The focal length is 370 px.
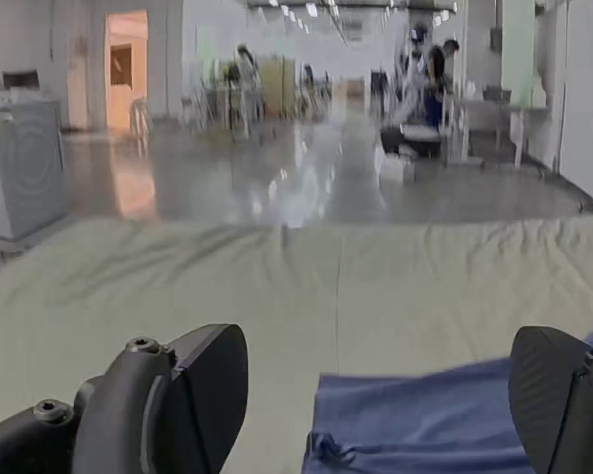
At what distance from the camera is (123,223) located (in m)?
1.16

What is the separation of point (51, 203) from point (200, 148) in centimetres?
286.3

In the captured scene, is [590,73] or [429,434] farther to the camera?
[590,73]

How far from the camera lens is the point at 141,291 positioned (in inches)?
31.39

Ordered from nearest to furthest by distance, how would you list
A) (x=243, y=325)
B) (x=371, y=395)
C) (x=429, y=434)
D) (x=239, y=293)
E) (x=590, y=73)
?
1. (x=429, y=434)
2. (x=371, y=395)
3. (x=243, y=325)
4. (x=239, y=293)
5. (x=590, y=73)

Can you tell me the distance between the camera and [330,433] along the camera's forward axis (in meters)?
0.46

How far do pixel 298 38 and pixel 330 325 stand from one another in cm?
749.2

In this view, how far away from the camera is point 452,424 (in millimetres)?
438

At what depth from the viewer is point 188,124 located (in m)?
6.58

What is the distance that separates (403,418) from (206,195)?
2896 millimetres

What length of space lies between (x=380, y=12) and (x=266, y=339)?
7892 mm

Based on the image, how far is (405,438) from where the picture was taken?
433mm

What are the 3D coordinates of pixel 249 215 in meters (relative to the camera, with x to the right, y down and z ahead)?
(-0.342, -0.144, 2.703)

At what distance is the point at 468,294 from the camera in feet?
2.37

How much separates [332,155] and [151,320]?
398.3 centimetres

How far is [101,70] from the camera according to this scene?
6.45 metres

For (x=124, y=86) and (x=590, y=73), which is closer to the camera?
(x=590, y=73)

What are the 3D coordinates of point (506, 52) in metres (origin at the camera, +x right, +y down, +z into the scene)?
(2.502, -2.204, 3.645)

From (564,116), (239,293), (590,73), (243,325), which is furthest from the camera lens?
(564,116)

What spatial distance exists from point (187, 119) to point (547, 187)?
5.96 metres

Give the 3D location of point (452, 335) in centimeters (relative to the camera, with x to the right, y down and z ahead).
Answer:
(26.4, 18.2, 61.3)

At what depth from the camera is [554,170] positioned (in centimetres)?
311.3
